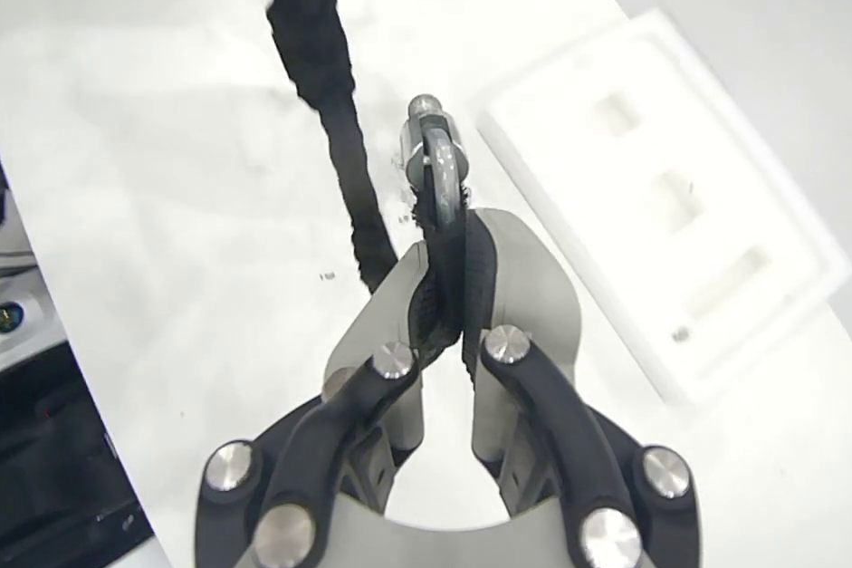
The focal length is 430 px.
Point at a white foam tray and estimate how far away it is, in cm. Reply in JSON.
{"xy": [696, 244], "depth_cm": 37.5}
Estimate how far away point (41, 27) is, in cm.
40.0
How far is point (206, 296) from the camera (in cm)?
36.1
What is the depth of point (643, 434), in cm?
36.8
